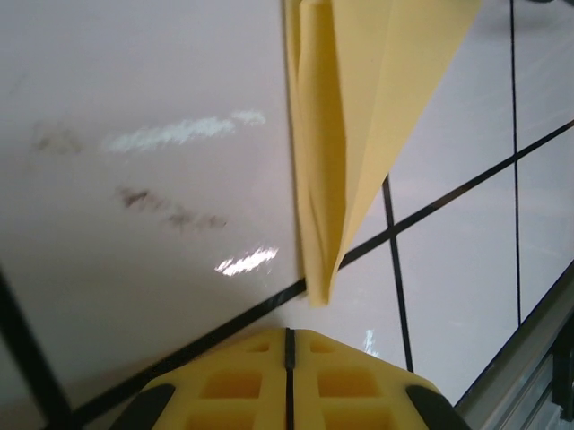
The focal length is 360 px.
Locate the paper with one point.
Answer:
(359, 116)

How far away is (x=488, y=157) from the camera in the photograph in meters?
0.155

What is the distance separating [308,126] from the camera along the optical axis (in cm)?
9.2

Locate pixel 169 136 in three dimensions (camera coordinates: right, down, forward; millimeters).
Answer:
(-23, -16, 72)

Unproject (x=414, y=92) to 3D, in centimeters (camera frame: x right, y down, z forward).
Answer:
(4.3, -4.1, 11.7)

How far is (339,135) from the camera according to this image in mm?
98

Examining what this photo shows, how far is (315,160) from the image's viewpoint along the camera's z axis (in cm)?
9.5

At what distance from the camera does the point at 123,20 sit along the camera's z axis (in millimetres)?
64

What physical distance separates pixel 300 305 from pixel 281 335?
1.5cm

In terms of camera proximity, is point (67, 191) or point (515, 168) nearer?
point (67, 191)

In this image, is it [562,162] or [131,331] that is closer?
[131,331]

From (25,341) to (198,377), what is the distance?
0.031m

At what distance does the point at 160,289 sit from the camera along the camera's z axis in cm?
7.4

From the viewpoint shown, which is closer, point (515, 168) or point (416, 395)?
point (416, 395)

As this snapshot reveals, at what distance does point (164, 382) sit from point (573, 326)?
302 mm

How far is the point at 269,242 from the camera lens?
0.090 meters

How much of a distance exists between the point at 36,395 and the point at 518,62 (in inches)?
8.26

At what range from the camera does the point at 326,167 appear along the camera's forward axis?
9.7 cm
